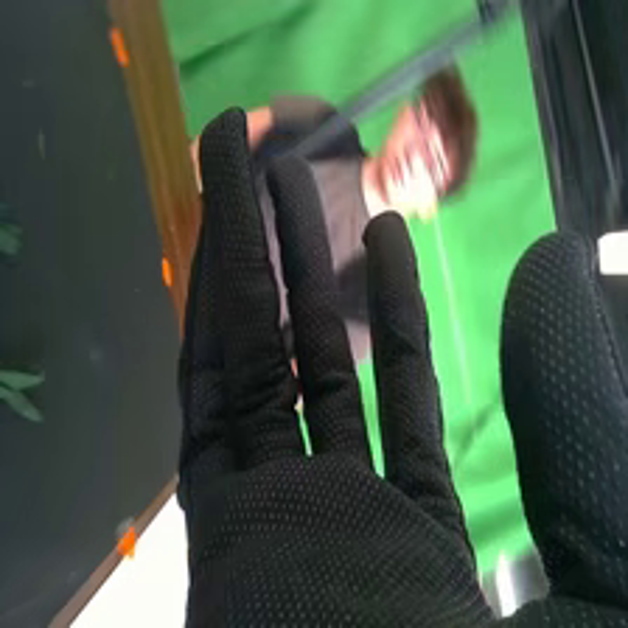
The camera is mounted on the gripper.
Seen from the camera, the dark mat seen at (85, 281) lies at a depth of 10in.
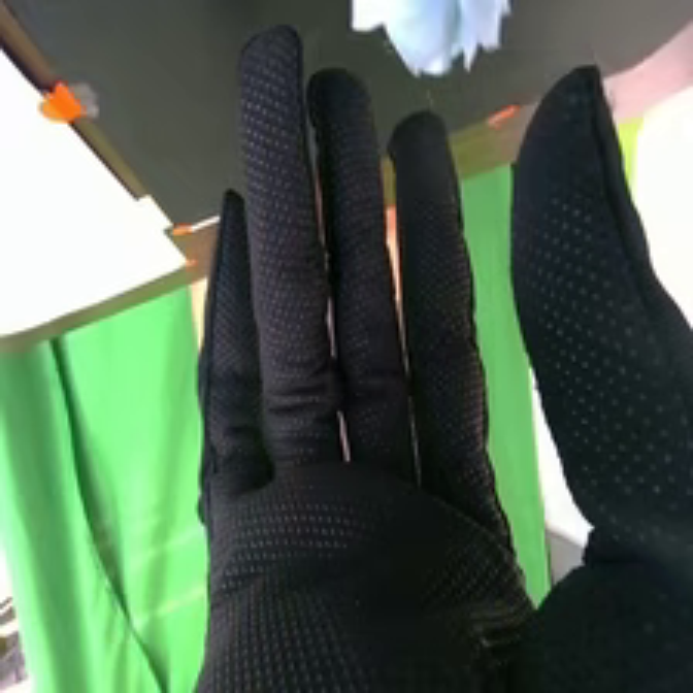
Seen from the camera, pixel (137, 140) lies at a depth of 6in.
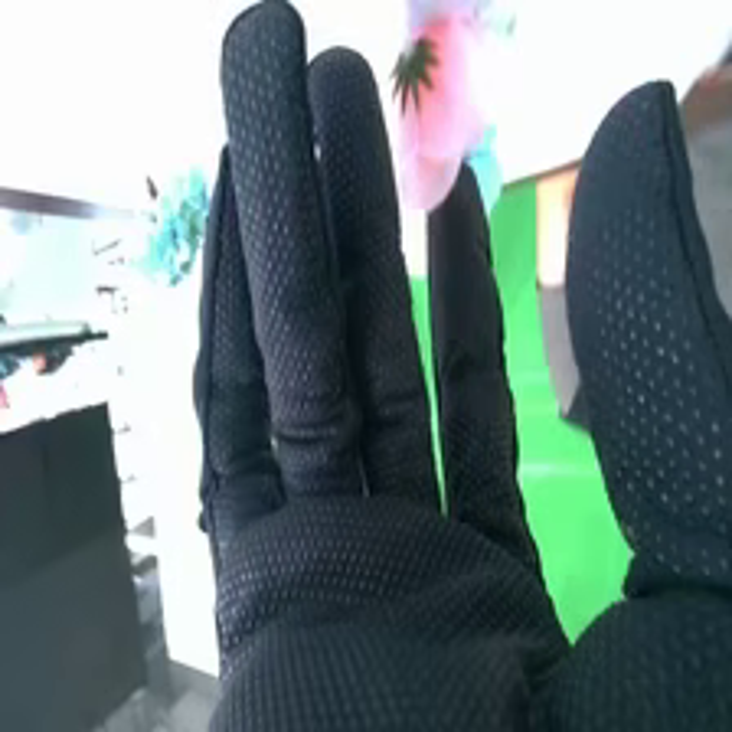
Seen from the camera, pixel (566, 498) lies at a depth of 46in.
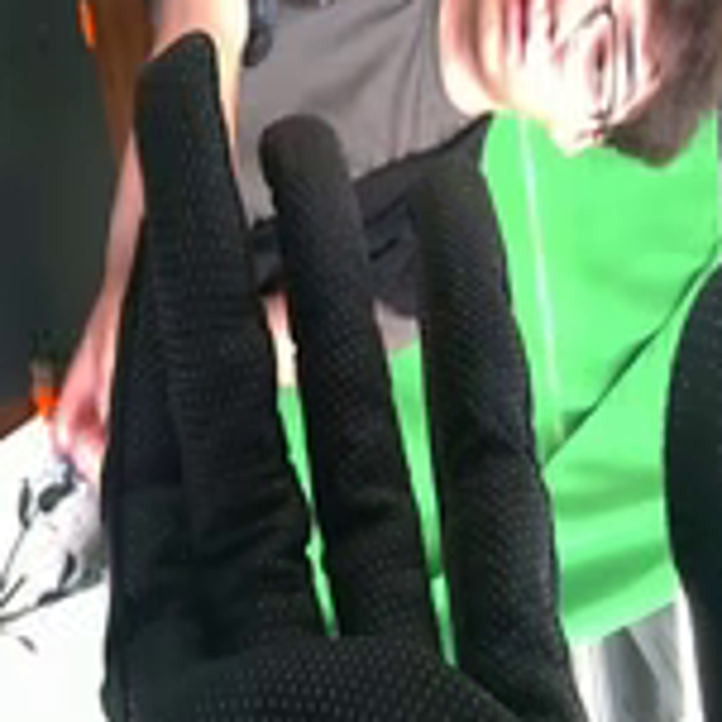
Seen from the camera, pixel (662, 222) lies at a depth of 54in.
